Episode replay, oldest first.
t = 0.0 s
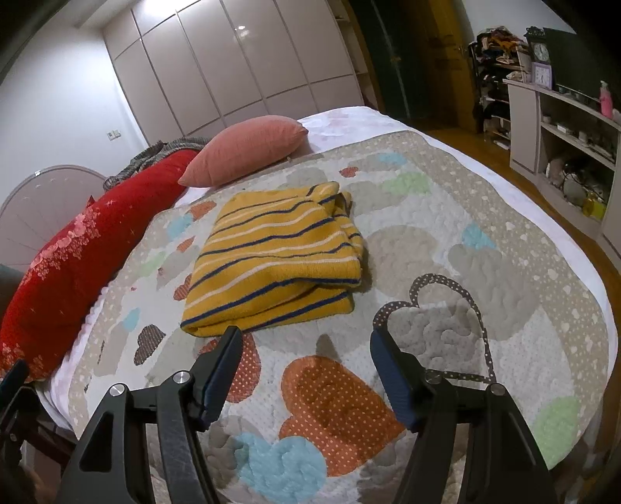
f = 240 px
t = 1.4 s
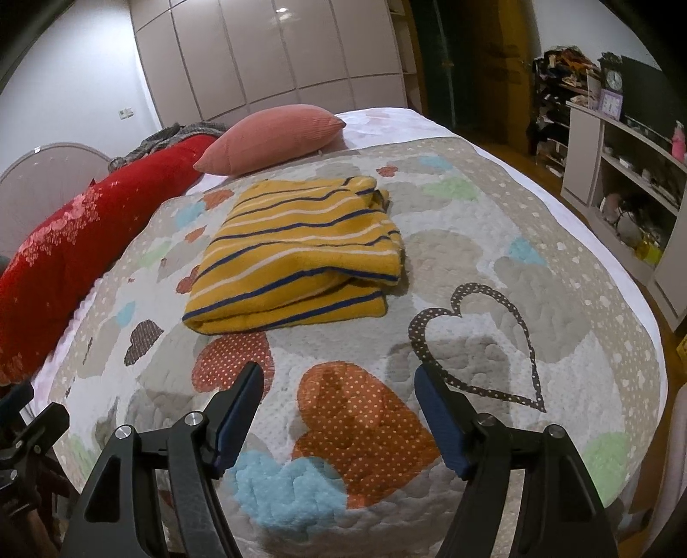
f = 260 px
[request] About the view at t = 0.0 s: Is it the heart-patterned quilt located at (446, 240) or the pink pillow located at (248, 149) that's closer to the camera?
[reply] The heart-patterned quilt.
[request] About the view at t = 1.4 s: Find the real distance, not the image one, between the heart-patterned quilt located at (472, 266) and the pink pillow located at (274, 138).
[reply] About 576 mm.
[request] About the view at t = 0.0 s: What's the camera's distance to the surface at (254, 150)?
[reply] About 610 mm.
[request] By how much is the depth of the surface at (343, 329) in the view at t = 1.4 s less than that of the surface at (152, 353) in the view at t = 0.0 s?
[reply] 47 mm.
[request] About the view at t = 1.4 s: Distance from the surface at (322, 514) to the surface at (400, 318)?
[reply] About 169 mm.
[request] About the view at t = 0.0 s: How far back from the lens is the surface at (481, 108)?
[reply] About 1349 mm.
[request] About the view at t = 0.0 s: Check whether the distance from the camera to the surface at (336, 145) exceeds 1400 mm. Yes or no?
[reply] No.
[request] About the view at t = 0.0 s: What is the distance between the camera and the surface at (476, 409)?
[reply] About 57 mm.
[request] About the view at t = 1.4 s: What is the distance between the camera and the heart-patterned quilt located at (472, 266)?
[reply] About 244 mm.
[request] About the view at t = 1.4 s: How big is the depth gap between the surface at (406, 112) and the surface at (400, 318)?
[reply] About 736 mm.
